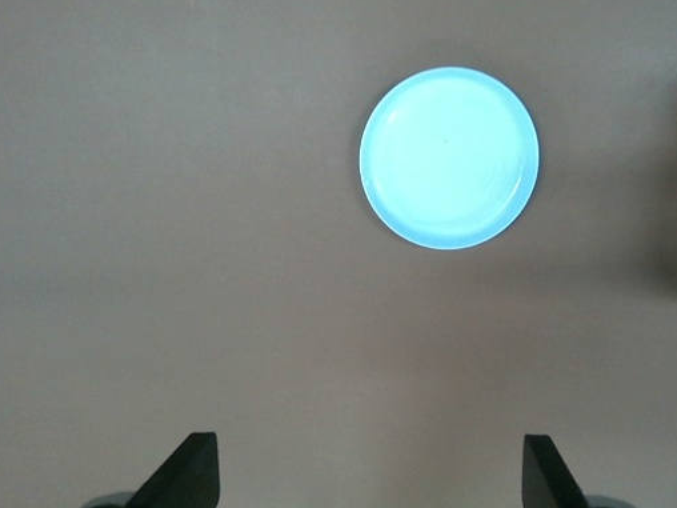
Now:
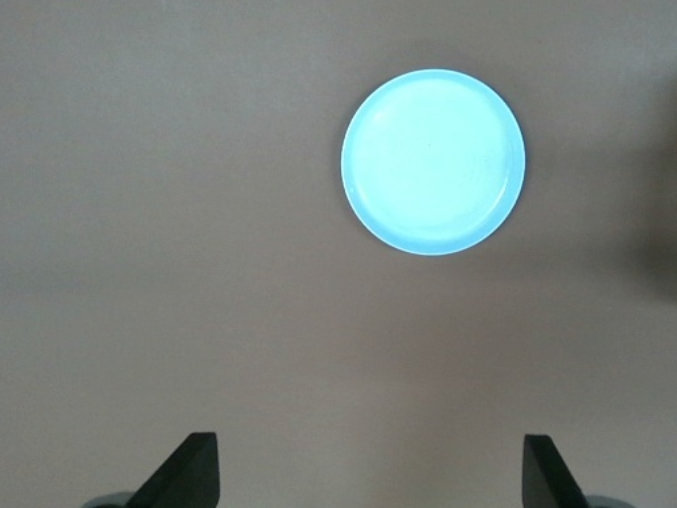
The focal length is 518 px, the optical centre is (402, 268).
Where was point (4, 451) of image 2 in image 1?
[22, 439]
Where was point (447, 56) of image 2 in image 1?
[464, 55]
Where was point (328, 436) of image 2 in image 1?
[340, 429]
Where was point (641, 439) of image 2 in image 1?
[651, 436]
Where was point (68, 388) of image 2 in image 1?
[86, 377]
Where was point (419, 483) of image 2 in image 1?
[429, 477]
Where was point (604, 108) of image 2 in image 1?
[616, 107]
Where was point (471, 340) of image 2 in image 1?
[483, 335]
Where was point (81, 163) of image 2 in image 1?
[107, 155]
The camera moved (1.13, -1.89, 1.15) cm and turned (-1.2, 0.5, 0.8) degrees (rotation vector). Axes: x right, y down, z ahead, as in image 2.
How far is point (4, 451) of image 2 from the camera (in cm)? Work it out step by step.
In image 1: (22, 439)
Lens distortion: small
Without the rotation = (22, 439) rotated by (1.2, -0.5, -0.8) degrees = (20, 433)
Disparity in y = 433 - 451 = -18 px
Pixels from centre = 433 - 268 = 165 px
Depth = (focal length * move down - pixels from centre * move ahead) / disparity = (518 * (-1.89) - 165 * 1.15) / (-18) = (-979.02 - 189.75) / (-18) = -1168.77 / (-18) = 64.9 cm
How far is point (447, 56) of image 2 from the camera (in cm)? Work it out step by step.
In image 1: (464, 55)
Lens distortion: small
Without the rotation = (464, 55) rotated by (1.2, -0.5, -0.8) degrees = (457, 42)
Disparity in y = 42 - 56 = -14 px
Pixels from centre = 42 - 268 = -226 px
Depth = (focal length * move down - pixels from centre * move ahead) / disparity = (518 * (-1.89) - (-226) * 1.15) / (-14) = (-979.02 - (-259.9)) / (-14) = -719.12 / (-14) = 51.4 cm
